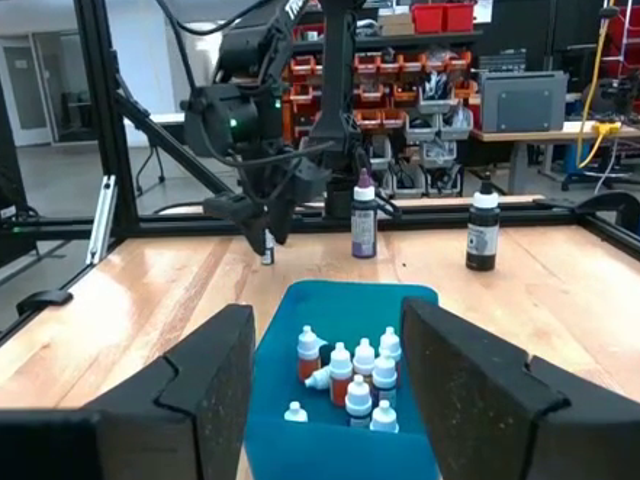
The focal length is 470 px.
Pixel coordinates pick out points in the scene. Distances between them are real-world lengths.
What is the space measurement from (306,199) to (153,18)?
4.550m

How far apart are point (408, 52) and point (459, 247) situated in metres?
2.006

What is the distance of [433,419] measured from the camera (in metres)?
0.090

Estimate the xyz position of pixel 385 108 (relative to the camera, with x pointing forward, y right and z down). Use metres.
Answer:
(2.685, 0.365, -0.748)

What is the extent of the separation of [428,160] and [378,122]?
369 millimetres

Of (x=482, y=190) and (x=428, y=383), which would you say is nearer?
(x=428, y=383)

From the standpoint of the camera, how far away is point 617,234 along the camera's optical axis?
2.316 ft

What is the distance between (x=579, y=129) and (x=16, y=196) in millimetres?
2537

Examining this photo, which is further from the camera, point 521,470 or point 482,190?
point 482,190

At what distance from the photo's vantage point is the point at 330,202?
2.573ft

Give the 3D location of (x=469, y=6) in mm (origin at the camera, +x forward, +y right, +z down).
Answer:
(2187, 683, -1074)

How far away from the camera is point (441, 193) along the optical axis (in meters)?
2.803

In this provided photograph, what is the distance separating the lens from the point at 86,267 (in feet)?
2.244

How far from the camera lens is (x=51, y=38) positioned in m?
4.170

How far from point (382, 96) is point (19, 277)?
2.871 metres

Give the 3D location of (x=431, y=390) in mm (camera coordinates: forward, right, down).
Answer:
(91, 21, 28)

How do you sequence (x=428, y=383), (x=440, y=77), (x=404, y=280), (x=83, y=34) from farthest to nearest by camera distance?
(x=440, y=77) > (x=83, y=34) > (x=404, y=280) > (x=428, y=383)

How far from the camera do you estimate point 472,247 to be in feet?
2.037

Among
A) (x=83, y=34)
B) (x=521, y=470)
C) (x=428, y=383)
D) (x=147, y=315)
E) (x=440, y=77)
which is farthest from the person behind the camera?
(x=440, y=77)

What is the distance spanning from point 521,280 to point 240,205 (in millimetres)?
357

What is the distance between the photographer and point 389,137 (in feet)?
9.368

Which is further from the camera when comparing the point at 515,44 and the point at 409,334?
the point at 515,44

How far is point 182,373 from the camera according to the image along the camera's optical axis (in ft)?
0.218
